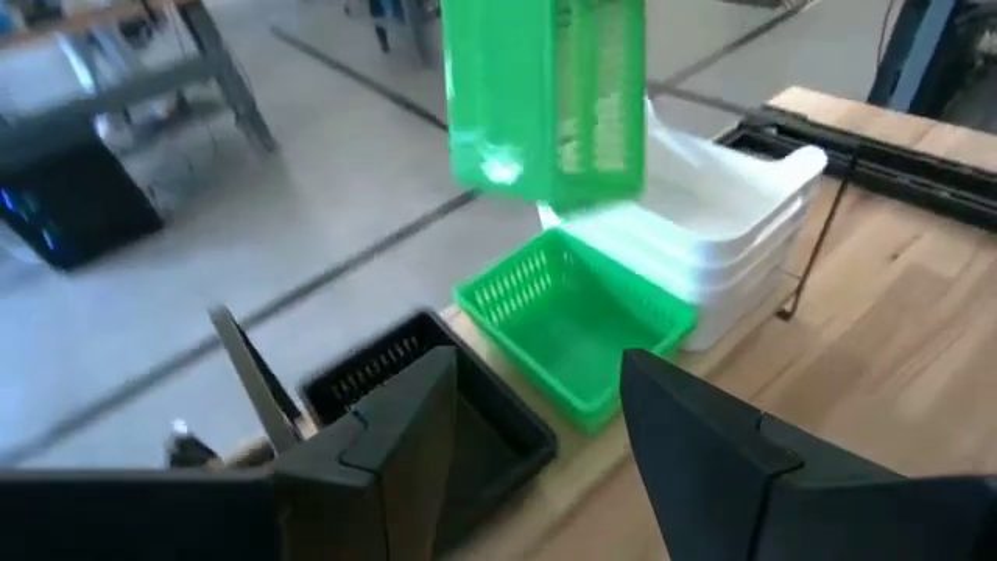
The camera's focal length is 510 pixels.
1. how far is the hand from the green basket near 566,309 at the finger tips
Give it in meters. Leave out the unit.
0.368
